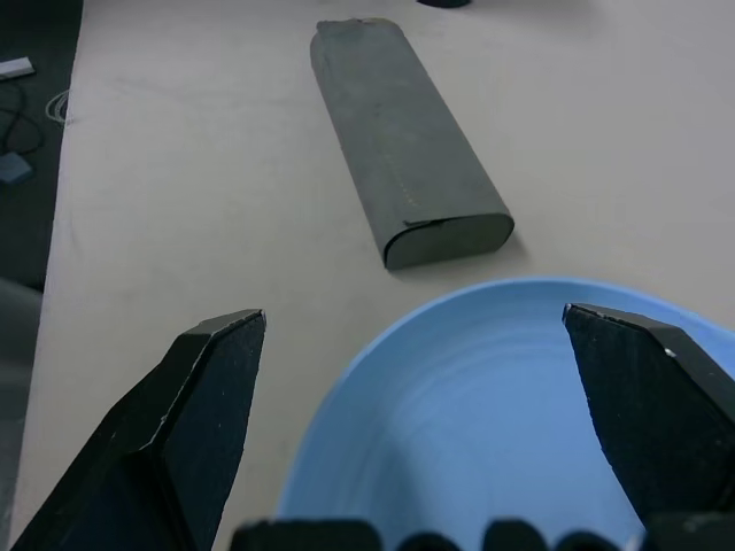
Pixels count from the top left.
Prompt: Check whether the distance from the camera to point (430,224) exceeds 3 in.
Response: yes

Prompt: Compare the depth of point (351,284) and point (652,367); which is closer to the camera?
Response: point (652,367)

Prompt: What depth would a depth sensor at the camera report for point (138,289)?
Response: approx. 5.9 in

